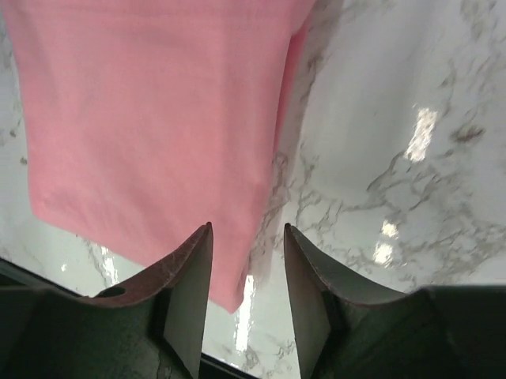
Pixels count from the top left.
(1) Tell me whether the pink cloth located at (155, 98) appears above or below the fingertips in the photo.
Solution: above
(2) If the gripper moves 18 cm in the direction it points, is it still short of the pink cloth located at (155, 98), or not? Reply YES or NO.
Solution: NO
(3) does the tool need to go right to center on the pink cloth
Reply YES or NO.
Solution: NO
